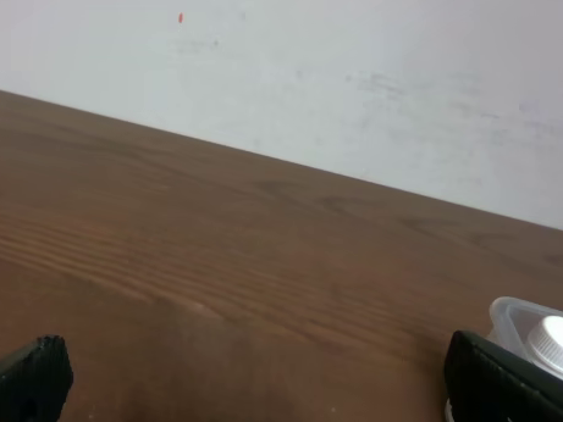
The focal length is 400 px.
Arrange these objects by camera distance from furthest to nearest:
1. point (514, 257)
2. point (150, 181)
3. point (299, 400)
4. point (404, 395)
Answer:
point (514, 257), point (150, 181), point (404, 395), point (299, 400)

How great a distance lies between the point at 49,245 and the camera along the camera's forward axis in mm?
348

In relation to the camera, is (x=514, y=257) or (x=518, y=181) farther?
(x=518, y=181)

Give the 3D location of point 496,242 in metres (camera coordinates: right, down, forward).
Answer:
(0.295, 0.043, 0.570)

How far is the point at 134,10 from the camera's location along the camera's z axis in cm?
56.0

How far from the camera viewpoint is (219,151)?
615 mm

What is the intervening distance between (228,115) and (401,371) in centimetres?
44.0

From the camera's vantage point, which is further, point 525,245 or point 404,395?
point 525,245

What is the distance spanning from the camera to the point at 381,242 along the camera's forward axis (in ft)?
1.624

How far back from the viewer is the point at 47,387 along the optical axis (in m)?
0.082

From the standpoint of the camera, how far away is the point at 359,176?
639mm

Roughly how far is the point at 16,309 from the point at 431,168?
56.3 centimetres

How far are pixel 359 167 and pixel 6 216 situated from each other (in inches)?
18.82

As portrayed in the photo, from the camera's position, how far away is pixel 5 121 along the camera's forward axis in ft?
1.761

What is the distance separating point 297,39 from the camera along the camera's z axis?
1.826 feet

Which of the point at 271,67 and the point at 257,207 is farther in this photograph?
the point at 271,67

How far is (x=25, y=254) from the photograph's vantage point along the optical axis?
33.0 cm

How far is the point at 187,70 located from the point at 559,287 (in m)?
0.576

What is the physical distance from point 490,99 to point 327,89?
0.726 ft

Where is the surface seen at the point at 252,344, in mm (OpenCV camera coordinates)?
(-24, 106, 311)

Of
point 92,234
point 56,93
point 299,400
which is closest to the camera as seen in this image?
point 299,400

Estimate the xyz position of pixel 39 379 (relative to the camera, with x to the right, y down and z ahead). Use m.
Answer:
(-0.051, 0.036, 0.079)

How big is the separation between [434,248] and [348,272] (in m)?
0.151
